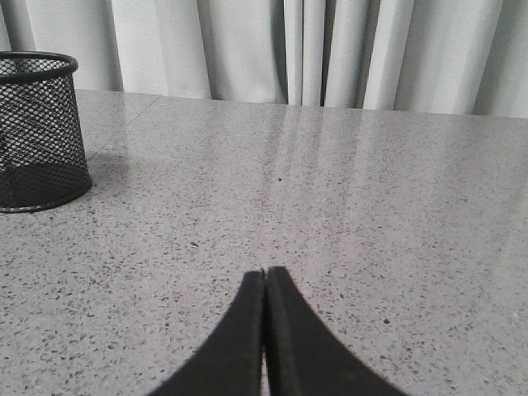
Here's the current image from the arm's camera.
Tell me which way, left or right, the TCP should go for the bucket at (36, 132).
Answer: Left.
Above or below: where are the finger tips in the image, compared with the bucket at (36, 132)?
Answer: Below.
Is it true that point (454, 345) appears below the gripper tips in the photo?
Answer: Yes.
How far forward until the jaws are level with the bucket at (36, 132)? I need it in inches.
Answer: 6.8 in.
